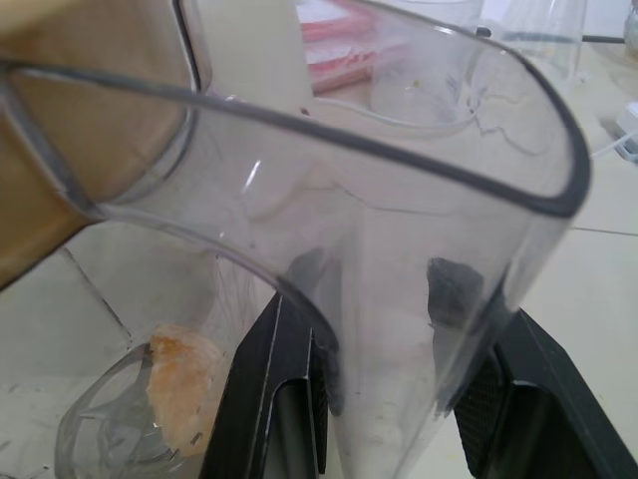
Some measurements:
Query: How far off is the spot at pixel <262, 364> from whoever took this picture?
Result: I'd say 2.5 inches.
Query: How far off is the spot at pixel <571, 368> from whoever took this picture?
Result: I'd say 2.6 inches.
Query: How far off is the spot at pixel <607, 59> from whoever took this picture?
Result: I'd say 17.1 inches.
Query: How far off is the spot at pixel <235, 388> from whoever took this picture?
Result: I'd say 2.3 inches.
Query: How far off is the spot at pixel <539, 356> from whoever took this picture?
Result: I'd say 2.6 inches.
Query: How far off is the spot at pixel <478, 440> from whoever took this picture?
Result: I'd say 2.7 inches.
